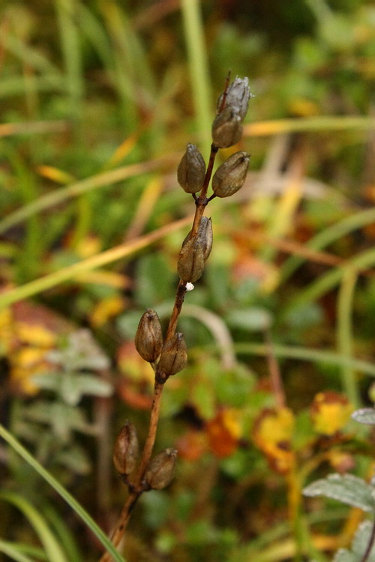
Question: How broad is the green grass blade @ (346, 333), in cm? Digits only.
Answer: 0.3

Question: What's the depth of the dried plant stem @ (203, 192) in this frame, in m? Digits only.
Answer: 0.130

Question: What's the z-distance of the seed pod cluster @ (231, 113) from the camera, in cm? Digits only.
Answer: 12.6

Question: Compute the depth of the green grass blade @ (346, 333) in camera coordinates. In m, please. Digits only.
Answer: 0.222

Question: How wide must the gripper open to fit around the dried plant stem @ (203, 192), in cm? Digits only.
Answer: 0.2

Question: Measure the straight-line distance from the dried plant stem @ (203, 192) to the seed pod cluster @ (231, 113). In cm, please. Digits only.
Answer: 1.2

